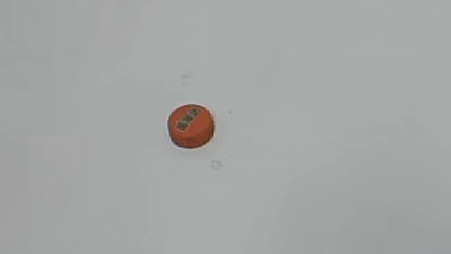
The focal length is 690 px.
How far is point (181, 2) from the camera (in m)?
0.513
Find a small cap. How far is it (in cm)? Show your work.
Pixel: (190, 125)
Edges: (167, 126), (214, 126)
Size in pixels = 214 - 167 = 47 px
True size ≈ 2.9 cm
Depth = focal length × true size / size in pixels = 690 × 2.9 / 47 = 42.6 cm
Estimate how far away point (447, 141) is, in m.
0.432
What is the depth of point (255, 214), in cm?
40.2
